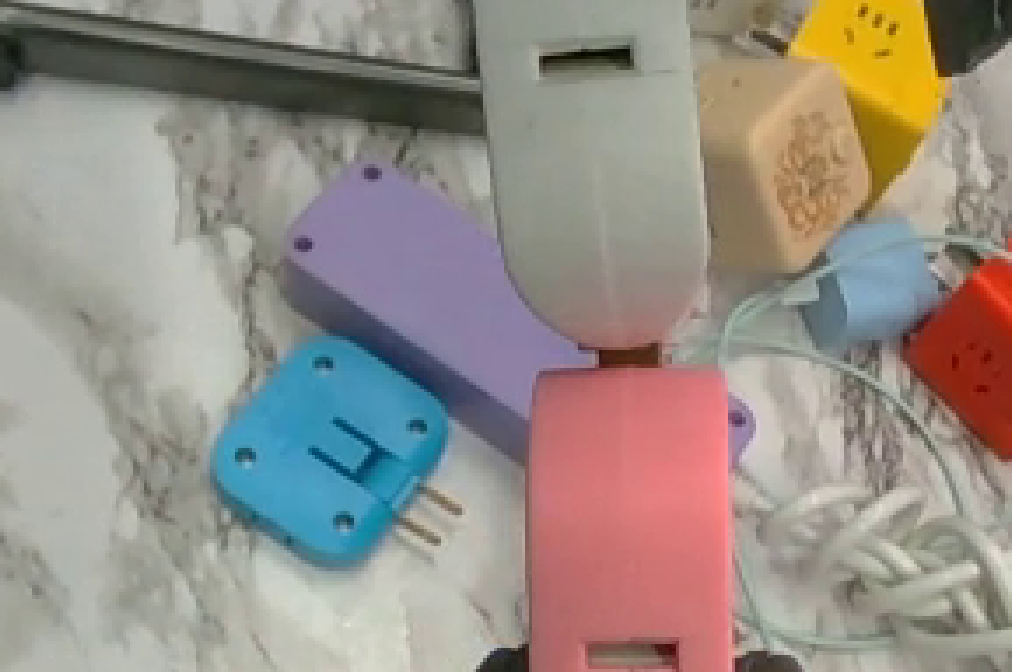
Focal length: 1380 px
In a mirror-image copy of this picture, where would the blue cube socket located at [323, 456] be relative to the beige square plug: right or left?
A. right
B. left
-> A.
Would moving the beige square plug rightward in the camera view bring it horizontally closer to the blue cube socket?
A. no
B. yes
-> A.
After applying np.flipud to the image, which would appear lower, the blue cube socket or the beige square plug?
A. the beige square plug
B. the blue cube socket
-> A.
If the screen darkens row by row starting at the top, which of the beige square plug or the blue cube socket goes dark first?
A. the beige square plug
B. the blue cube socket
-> A.
